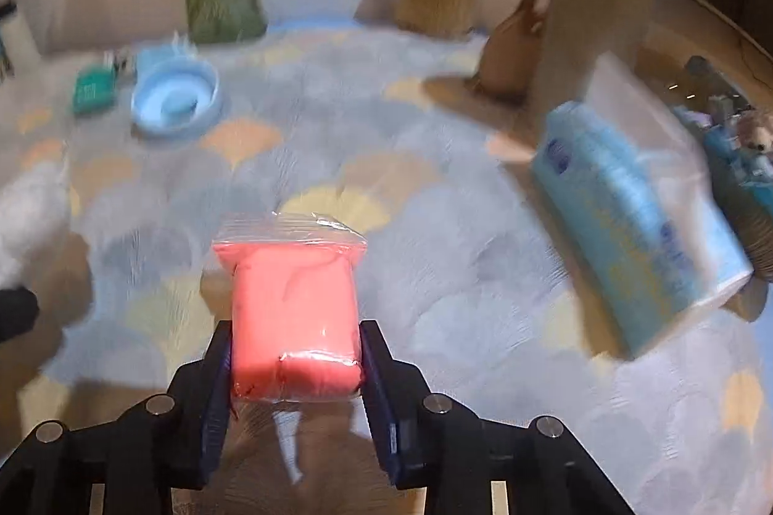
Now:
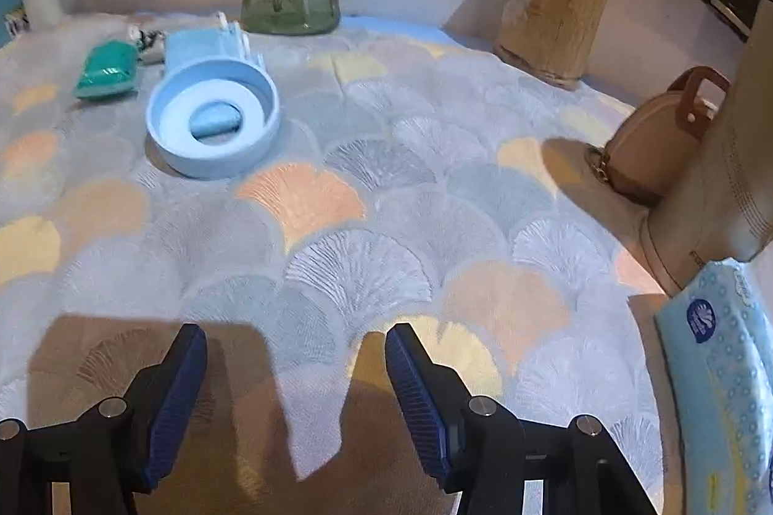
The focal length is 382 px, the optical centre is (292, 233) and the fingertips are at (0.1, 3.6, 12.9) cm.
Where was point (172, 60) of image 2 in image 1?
[142, 69]
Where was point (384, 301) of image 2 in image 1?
[298, 183]
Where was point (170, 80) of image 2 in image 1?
[143, 83]
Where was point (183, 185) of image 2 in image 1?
[160, 148]
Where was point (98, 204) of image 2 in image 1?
[103, 171]
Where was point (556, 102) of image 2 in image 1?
[443, 51]
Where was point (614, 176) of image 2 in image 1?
[486, 89]
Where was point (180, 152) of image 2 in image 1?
[157, 129]
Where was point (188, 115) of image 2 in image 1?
[160, 104]
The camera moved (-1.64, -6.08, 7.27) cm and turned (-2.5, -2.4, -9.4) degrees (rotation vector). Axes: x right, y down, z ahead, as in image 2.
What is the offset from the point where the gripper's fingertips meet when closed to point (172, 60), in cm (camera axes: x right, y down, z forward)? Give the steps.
In image 1: (142, 69)
Lens distortion: too large to triangulate
Depth by eye ≈ 21.2 cm
Right of the camera ≈ -7.5 cm
Down from the camera ≈ -10.8 cm
Offset = (right, down, depth) - fingertips = (-7.5, -10.8, 21.2) - (0.1, 3.6, 12.9) = (-7.6, -14.4, 8.3) cm
Between the fingers? no
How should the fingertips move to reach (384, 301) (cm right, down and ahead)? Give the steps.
In image 1: (298, 183)
Lens distortion: small
Without the rotation = (298, 183) rotated by (2.5, 2.4, 9.4) degrees = (324, 169)
Shift in y = 169 - 301 = -132 px
Pixels from centre = 169 - 233 = -64 px
Depth = (focal length * move down - pixels from centre * move ahead) / shift = (382 * (-6.08) - (-64) * 7.27) / (-132) = (-2322.56 - (-465.28)) / (-132) = -1857.28 / (-132) = 14.1 cm
Right of the camera = (x - centre x) * depth / focal length = (384 - 292) * 14.1 / 382 = 3.4 cm
Down from the camera = (y - centre y) * depth / focal length = (301 - 233) * 14.1 / 382 = 2.5 cm
Offset = (right, down, depth) - fingertips = (3.4, 2.5, 14.1) - (0.1, 3.6, 12.9) = (3.3, -1.1, 1.2) cm
Between the fingers? maybe
